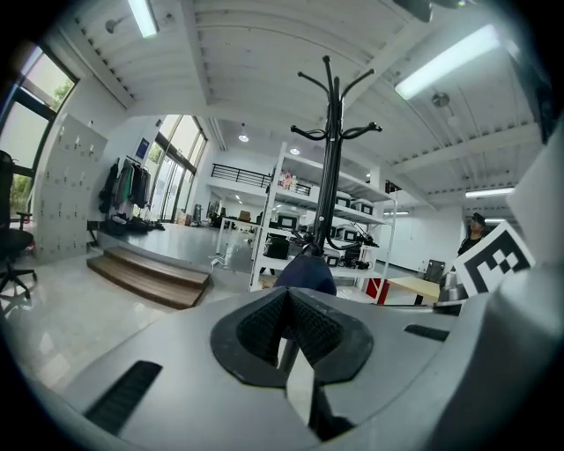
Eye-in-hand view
From the camera's point of view, is the stand at (333, 159) or the surface at (175, 232) farther away?
Answer:
the surface at (175, 232)
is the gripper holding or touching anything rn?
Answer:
The jaws look empty, with nothing clearly gripped between them.
Which lies at the greater depth: the surface at (185, 126) or the spot at (304, 273)?
Answer:
the surface at (185, 126)
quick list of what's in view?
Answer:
coat rack, white shelves, lockers, hanging clothes, wooden steps, office chair, marker tag
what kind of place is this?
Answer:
bright indoor workspace with a shiny floor
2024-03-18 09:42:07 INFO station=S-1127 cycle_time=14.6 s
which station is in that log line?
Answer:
S-1127
